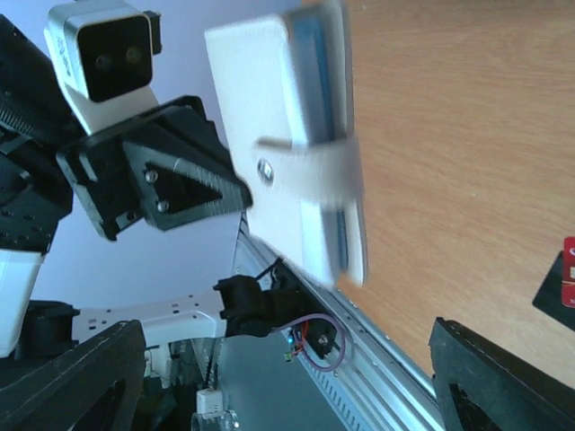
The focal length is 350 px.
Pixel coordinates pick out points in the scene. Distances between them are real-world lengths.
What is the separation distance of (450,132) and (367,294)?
0.23 metres

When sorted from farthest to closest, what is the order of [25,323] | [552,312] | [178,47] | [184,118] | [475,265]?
[178,47] > [25,323] > [475,265] > [552,312] > [184,118]

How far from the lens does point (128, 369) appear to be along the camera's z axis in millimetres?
89

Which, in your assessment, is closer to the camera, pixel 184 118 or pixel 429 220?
pixel 184 118

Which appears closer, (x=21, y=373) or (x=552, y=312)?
(x=552, y=312)

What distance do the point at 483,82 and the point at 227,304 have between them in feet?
1.38

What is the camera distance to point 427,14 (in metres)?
0.40

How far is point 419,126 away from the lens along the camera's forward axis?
15.93 inches

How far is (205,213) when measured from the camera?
0.659 feet

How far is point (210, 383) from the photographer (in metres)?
0.98

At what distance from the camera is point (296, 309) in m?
0.57

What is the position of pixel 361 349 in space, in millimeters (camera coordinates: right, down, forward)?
(104, 186, 477)

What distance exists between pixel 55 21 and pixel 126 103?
0.170 ft

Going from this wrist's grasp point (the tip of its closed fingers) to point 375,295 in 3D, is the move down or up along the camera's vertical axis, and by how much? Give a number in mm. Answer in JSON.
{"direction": "down", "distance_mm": 74}

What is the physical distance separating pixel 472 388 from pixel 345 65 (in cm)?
9.4

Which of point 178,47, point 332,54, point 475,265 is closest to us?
point 332,54

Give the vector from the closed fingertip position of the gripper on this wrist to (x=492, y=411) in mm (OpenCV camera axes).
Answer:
(41, 6, -26)

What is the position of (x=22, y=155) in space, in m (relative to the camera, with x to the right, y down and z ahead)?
(-0.190, -0.041, 0.252)

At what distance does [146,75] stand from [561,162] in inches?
12.35

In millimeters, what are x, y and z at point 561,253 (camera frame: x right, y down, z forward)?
(219, 32, 278)

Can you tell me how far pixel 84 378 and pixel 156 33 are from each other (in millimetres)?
189

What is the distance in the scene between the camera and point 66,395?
0.07 m

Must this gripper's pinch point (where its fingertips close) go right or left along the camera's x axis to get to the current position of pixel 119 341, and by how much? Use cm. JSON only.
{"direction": "left", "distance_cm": 4.0}

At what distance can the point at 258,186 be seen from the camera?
16.4 centimetres

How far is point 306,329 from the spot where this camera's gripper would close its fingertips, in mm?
495

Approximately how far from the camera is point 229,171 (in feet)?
0.59

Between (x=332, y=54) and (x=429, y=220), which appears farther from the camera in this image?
(x=429, y=220)
